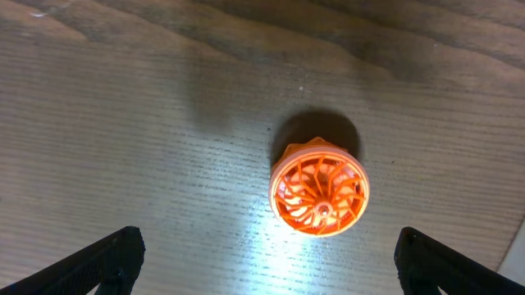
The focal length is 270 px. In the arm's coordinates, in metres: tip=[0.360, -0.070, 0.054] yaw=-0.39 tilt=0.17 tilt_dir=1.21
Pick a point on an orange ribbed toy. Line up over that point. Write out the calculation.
Orange ribbed toy: pixel (320, 197)
Spot straight below the gripper: (264, 173)
Error right in the picture ≈ 0.028 m
Error up in the picture ≈ -0.002 m
Picture right, in the arm's axes = (cos(yaw), sin(yaw)) = (cos(-0.39), sin(-0.39)) = (0.925, -0.380)
Picture up, in the arm's axes = (-sin(yaw), cos(yaw)) = (0.380, 0.925)
Move = error right × picture right + error up × picture up = 0.028 × (0.925, -0.380) + (-0.002) × (0.380, 0.925) = (0.025, -0.012) m
Goal = tip + move = (0.360, -0.070) + (0.025, -0.012) = (0.385, -0.082) m
Distance to move = √(0.025² + (-0.012)²) = 0.028 m
Lined up already (within 0.02 m)? 0.028 ≥ 0.02, so no
